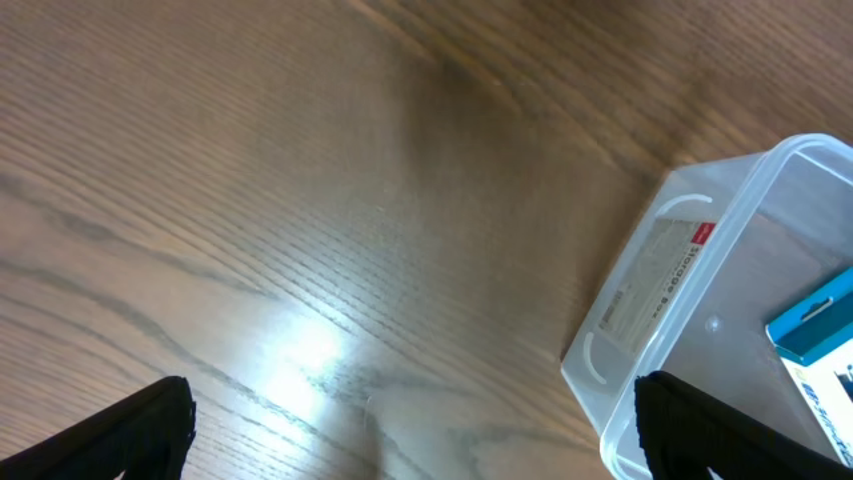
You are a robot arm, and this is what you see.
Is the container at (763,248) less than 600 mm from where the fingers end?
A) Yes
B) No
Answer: A
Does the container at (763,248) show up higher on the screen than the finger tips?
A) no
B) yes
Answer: B
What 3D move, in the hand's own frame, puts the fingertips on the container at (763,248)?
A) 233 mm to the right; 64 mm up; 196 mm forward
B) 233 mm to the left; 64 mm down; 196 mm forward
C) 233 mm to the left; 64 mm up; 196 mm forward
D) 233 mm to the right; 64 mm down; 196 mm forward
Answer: D
